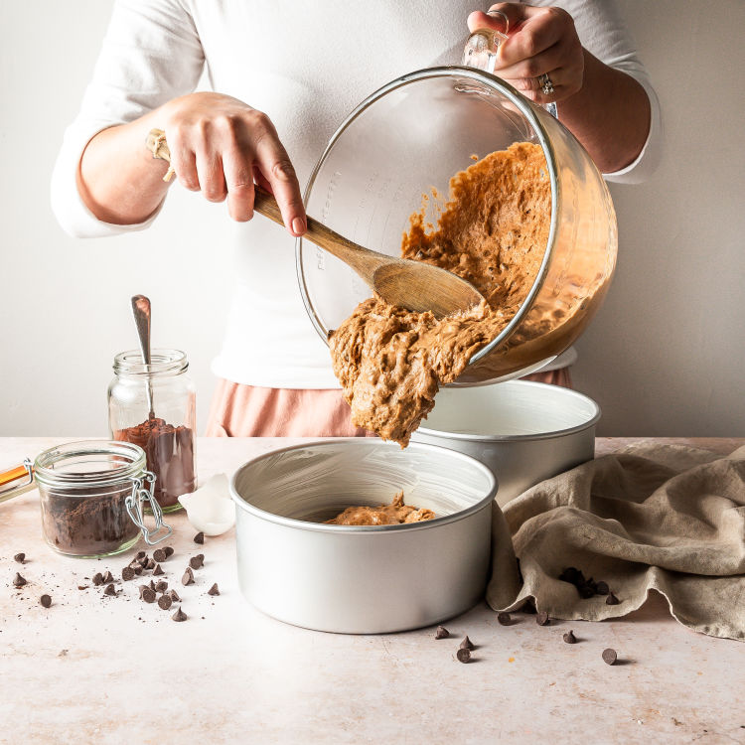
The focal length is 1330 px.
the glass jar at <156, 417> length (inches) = 5.2
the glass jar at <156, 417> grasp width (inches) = 2.7
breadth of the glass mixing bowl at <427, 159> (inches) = 9.0
